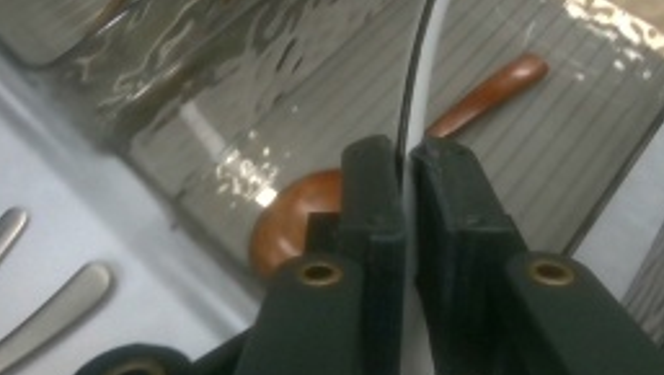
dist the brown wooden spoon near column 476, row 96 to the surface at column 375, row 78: 5.4 centimeters
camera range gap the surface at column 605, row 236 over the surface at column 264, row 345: 20.2 centimeters
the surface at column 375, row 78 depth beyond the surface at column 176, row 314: 4.4 centimeters
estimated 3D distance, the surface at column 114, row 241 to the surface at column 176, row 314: 4.7 centimeters
